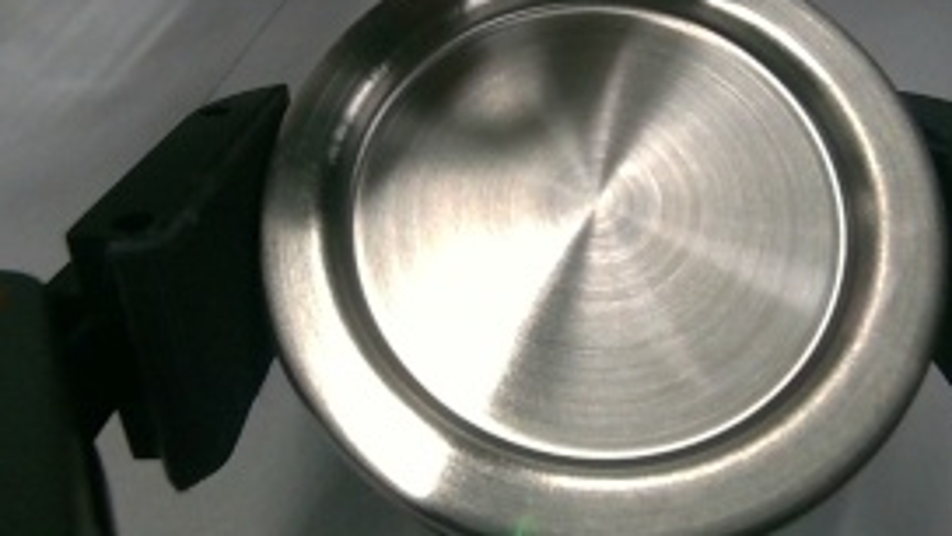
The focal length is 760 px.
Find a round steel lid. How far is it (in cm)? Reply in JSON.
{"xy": [603, 215], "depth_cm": 7.8}
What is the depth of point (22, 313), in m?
0.067
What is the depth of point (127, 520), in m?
0.108
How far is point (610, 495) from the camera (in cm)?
6.6
